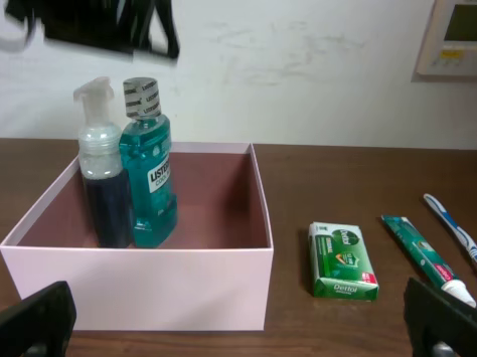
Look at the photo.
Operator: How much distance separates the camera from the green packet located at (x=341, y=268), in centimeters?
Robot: It's about 30.7 cm away.
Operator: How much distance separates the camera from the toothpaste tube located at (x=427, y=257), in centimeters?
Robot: It's about 33.5 cm away.
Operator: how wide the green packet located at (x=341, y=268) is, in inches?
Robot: Roughly 2.2 in.
